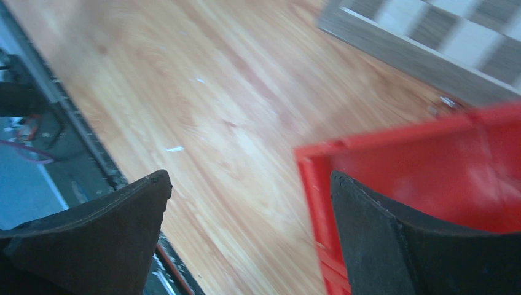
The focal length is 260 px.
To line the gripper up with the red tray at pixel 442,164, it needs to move 0.181 m right.
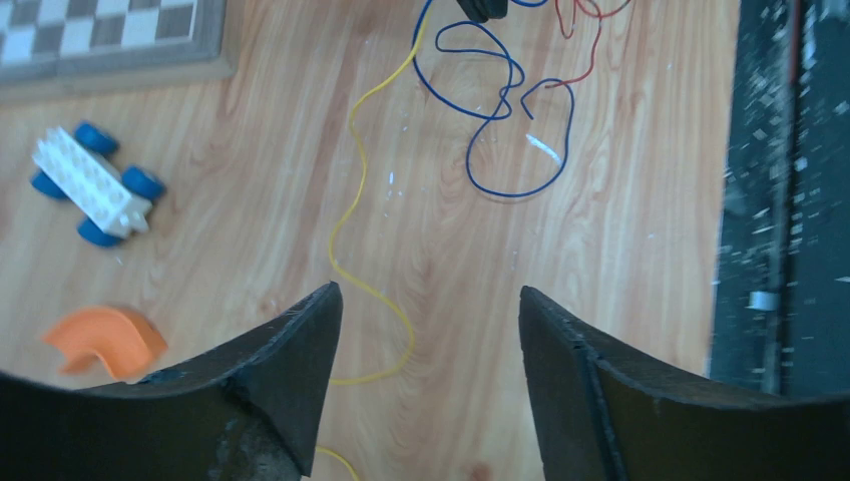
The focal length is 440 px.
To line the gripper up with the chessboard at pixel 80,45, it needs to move 0.286 m left.
